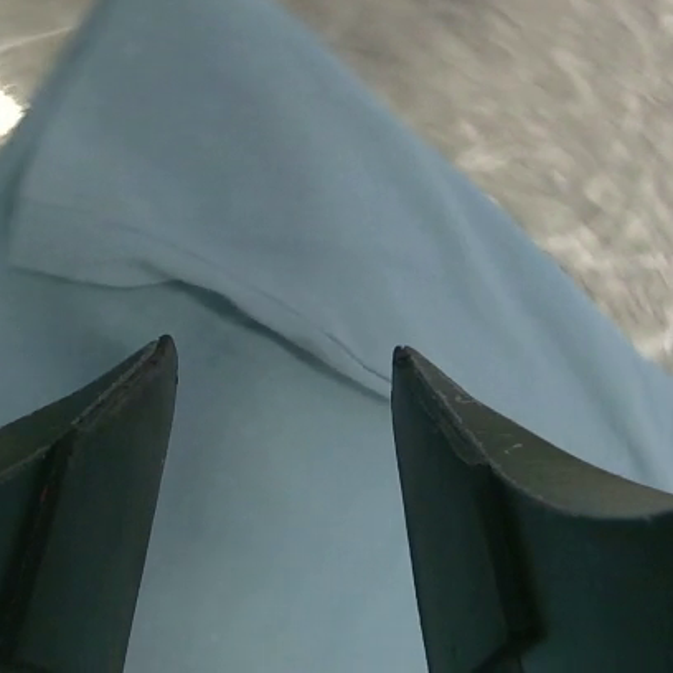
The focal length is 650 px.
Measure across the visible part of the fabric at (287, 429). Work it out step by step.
True span ≈ 22.2 cm
Edge pixels: (136, 617), (480, 193)
Apparent span = sqrt((480 - 136)^2 + (617 - 193)^2) = 546 px
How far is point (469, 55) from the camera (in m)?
0.280
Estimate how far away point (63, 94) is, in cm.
20.0
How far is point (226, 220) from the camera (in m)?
0.232
